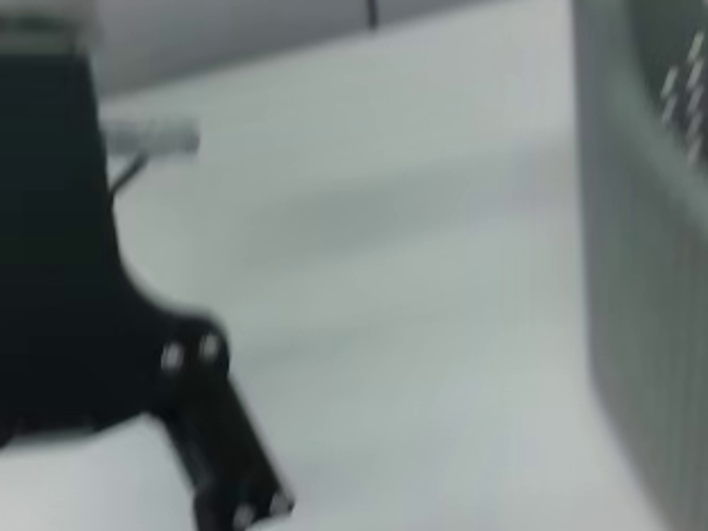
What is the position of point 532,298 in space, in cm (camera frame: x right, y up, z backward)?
(7.4, -1.4, -58.8)

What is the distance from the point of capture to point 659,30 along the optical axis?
0.490 metres

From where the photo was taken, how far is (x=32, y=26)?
0.337 meters

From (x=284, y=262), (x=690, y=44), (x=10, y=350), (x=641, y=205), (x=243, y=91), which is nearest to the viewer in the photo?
(x=10, y=350)

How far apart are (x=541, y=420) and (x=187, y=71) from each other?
414 mm

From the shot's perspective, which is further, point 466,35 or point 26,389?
point 466,35

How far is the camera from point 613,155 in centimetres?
42.6

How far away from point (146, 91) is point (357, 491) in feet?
1.143

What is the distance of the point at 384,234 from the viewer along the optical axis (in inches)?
25.11

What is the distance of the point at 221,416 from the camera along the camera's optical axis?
344mm

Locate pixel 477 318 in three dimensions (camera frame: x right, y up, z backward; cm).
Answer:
(5.1, -2.2, -58.0)

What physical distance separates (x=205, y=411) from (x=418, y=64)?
0.455m

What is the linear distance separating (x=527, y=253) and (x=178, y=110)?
23.8 centimetres

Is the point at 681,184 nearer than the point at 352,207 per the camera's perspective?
Yes

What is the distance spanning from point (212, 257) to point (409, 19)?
0.980 ft

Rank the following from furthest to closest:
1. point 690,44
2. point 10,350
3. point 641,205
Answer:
1. point 690,44
2. point 641,205
3. point 10,350

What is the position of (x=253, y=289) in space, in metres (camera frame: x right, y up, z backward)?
(-0.045, -0.011, -0.616)

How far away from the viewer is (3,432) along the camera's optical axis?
12.76 inches

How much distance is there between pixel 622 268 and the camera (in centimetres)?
44.7

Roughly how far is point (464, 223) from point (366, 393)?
0.400 feet

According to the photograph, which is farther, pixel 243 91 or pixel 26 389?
pixel 243 91

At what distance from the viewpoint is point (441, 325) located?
0.580m

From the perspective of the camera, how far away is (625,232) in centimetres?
43.5
